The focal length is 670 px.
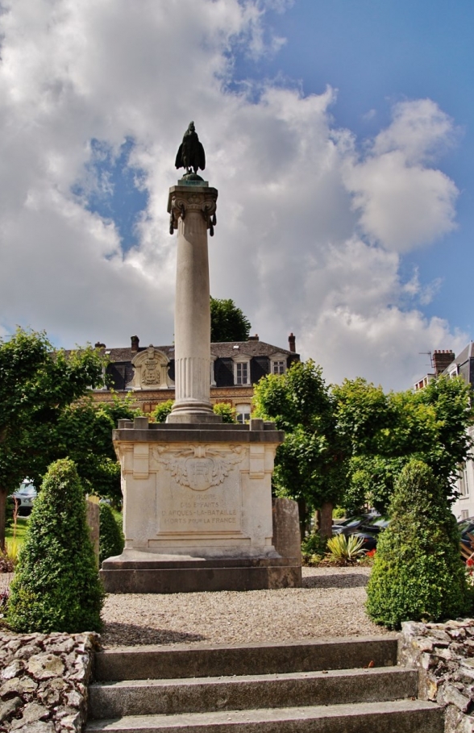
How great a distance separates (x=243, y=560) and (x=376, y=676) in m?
4.58

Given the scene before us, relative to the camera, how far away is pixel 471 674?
18.5 feet

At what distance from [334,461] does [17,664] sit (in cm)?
1942

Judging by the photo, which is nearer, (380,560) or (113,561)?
(380,560)

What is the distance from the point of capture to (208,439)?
10496 millimetres

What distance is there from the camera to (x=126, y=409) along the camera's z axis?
78.3ft

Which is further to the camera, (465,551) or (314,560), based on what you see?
(314,560)

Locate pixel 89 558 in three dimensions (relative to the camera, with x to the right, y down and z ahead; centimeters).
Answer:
(-142, 184, 641)

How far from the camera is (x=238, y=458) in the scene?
1066cm

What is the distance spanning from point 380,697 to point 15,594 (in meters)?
3.37

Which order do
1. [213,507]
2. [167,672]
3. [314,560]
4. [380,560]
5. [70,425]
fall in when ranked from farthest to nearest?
[70,425]
[314,560]
[213,507]
[380,560]
[167,672]

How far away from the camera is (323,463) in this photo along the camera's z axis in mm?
23643

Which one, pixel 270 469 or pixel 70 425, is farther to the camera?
pixel 70 425

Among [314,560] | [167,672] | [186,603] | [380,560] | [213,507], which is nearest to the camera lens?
[167,672]

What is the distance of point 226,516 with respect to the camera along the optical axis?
34.3ft

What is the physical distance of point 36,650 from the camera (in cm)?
559

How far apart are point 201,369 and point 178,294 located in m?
1.42

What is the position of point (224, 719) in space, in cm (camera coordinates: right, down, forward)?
(-10, 275, 518)

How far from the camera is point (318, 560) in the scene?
17.1m

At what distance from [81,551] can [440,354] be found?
155ft

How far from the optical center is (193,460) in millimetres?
10497

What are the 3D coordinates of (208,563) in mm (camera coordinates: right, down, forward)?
(-431, 2965, 10058)

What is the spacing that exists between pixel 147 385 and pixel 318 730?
42473 millimetres
